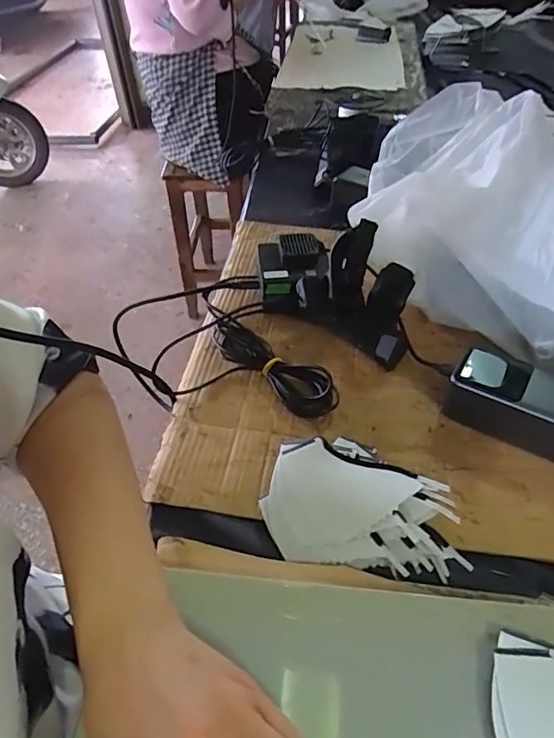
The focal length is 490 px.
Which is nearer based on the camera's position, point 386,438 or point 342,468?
point 342,468

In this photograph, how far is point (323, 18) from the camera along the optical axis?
1.325 meters

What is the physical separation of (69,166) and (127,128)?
1.455 feet

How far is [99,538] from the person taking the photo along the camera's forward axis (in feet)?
0.904

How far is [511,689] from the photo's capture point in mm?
255

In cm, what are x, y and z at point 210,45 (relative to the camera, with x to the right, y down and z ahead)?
(-14.9, -72.4, 109.7)

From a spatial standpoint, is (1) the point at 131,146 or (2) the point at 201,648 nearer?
(2) the point at 201,648

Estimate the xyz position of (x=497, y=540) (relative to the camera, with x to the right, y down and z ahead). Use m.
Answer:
(0.165, 0.128, 0.367)

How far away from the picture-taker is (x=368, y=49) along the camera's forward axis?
1146mm

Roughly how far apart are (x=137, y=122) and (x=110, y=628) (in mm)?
2826

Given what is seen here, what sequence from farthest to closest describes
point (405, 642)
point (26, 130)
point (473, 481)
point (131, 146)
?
point (131, 146), point (26, 130), point (473, 481), point (405, 642)

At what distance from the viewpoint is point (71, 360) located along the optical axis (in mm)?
344

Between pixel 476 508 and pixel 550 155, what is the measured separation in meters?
0.297

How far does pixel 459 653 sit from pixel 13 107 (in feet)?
8.625

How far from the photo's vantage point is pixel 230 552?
341mm

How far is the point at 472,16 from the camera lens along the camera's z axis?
1.104 metres

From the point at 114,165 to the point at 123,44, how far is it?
1.993ft

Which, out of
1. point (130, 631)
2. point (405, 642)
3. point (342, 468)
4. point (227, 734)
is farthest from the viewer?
point (342, 468)

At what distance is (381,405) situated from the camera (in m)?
0.459

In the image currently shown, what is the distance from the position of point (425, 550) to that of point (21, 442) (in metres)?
0.285

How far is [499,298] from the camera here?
1.498 ft

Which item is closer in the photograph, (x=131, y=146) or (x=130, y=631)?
(x=130, y=631)

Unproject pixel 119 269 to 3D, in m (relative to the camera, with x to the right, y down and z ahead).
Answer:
(-0.593, -0.377, 1.852)
